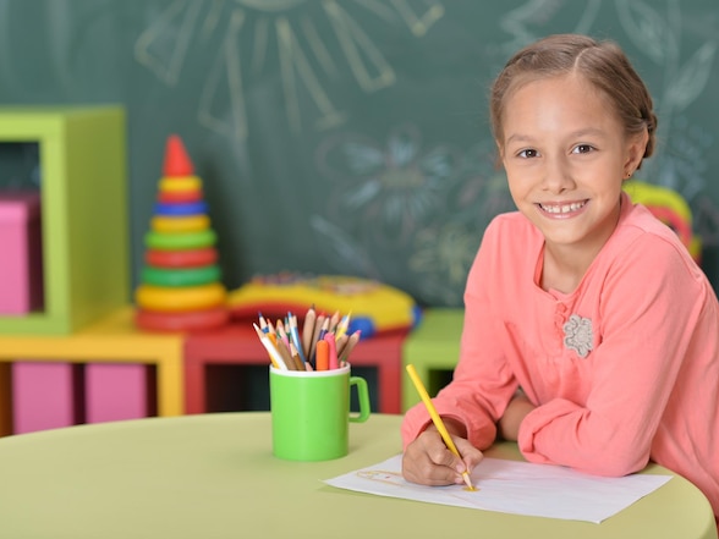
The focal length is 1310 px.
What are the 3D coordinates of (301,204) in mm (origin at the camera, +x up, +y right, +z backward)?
(138, -123, -2771)

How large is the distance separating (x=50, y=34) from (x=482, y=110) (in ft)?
3.10

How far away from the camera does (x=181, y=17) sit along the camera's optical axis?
109 inches

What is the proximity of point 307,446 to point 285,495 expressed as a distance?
0.41 feet

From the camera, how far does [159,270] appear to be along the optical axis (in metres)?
2.57

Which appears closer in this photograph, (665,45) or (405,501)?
(405,501)

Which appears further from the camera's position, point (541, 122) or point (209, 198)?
point (209, 198)

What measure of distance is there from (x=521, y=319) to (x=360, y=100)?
131 cm

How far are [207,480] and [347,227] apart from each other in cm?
151

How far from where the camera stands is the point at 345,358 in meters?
1.42

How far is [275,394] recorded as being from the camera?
138 cm

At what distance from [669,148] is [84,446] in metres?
1.59

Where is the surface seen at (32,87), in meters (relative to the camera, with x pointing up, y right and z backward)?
(0.40, -0.71, -2.84)

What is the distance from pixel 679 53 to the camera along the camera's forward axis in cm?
261

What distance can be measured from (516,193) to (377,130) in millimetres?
1319

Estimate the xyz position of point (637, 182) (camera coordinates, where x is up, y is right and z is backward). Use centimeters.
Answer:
(17, 56, -261)

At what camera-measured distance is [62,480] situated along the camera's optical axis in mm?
1290

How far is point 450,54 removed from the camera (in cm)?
268

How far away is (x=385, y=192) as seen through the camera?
274 cm

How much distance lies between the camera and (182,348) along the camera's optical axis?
8.21 feet
